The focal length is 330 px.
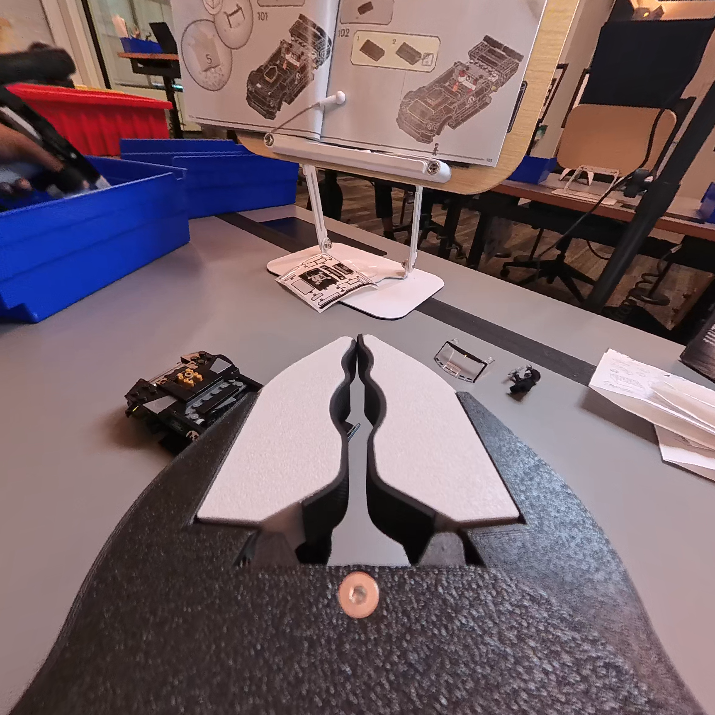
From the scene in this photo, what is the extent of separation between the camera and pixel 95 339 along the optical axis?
12.53 inches

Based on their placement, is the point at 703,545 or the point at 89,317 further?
the point at 89,317

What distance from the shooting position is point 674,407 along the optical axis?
27.4 centimetres

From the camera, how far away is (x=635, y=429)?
0.943ft

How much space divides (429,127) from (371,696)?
39.5 cm

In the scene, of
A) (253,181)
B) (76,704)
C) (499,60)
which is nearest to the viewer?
(76,704)

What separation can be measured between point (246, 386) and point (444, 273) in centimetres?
39.2

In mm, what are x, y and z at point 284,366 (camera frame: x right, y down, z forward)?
(-68, 8, 311)

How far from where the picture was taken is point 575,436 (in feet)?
0.899

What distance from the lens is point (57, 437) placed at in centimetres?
22.8

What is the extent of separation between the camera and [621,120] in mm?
1212

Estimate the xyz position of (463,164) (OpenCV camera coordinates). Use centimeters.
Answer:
(10.4, -19.0, 33.0)

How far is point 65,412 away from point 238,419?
245 millimetres

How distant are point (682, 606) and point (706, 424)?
147 millimetres

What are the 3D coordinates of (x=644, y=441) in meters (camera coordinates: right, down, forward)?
(0.238, 0.070, 0.276)

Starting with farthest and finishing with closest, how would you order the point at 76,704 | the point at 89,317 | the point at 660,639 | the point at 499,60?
the point at 89,317
the point at 499,60
the point at 660,639
the point at 76,704

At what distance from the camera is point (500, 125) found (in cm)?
30.6

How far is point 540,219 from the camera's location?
1.455m

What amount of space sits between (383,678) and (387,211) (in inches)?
111.76

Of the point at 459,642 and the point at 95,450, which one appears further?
the point at 95,450

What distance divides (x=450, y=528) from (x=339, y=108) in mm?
408

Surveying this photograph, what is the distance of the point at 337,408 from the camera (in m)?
0.093

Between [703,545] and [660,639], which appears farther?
[703,545]
